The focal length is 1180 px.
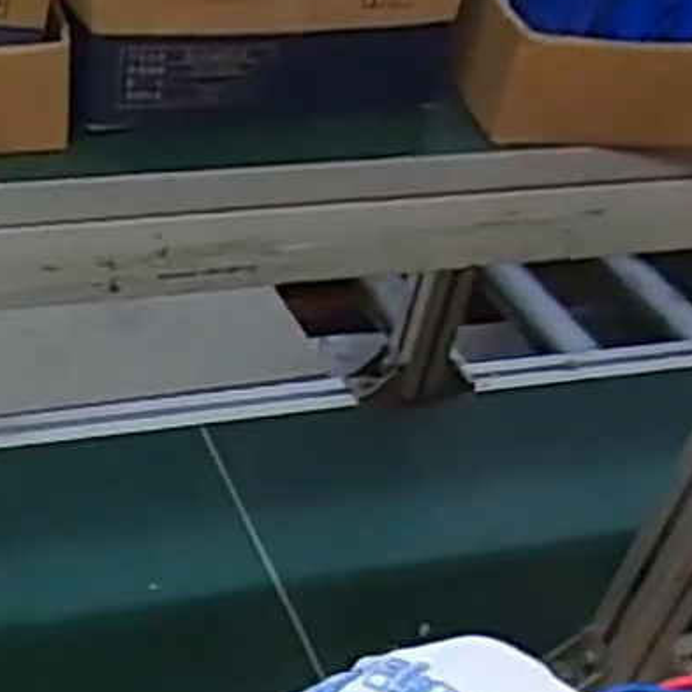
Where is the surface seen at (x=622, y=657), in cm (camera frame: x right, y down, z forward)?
(18.8, 21.4, 81.9)

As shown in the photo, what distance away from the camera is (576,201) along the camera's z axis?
0.61 m

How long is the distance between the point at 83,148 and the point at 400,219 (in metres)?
0.15

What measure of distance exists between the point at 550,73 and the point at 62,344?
28.69 inches

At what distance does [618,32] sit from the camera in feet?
1.84

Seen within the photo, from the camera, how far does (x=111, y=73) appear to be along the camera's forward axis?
505 mm

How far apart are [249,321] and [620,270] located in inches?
16.59

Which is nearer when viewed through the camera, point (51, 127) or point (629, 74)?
point (51, 127)

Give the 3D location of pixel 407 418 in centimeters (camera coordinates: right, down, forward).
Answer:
(5.2, 6.5, 105.7)

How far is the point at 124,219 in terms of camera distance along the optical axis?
51.0cm

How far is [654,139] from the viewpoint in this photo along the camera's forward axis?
59.9 centimetres

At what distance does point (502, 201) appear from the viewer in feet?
1.95

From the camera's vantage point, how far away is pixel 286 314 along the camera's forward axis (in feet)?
3.97

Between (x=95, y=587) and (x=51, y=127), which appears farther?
(x=95, y=587)

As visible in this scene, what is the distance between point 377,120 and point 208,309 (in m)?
0.67

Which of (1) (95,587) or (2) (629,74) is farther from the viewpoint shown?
(1) (95,587)

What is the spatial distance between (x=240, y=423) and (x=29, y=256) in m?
0.54

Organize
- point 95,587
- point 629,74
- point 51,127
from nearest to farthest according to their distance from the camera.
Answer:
point 51,127, point 629,74, point 95,587

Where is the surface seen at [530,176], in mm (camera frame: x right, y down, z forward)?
(83, -75, 589)

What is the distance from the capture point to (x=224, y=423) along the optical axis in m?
1.02

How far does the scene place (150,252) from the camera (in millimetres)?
520

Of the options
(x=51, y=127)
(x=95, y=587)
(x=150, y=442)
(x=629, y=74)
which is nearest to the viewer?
(x=51, y=127)

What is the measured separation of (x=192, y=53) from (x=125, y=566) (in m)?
0.47
